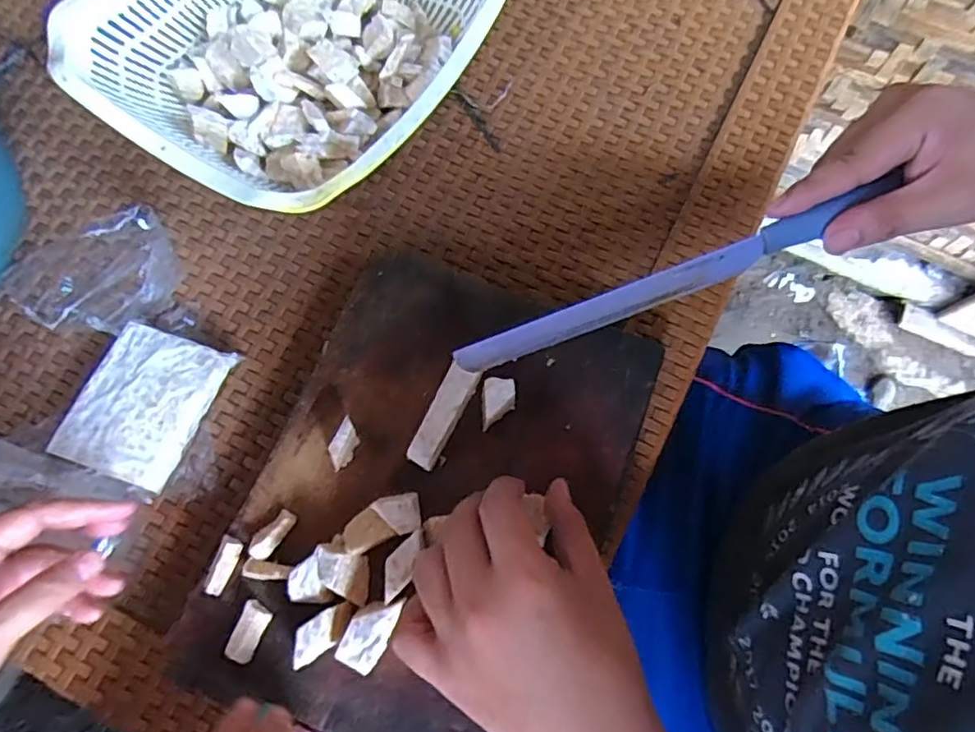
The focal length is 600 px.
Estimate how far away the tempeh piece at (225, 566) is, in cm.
38.3
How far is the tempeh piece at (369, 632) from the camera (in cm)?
36.1
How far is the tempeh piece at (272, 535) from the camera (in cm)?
39.0
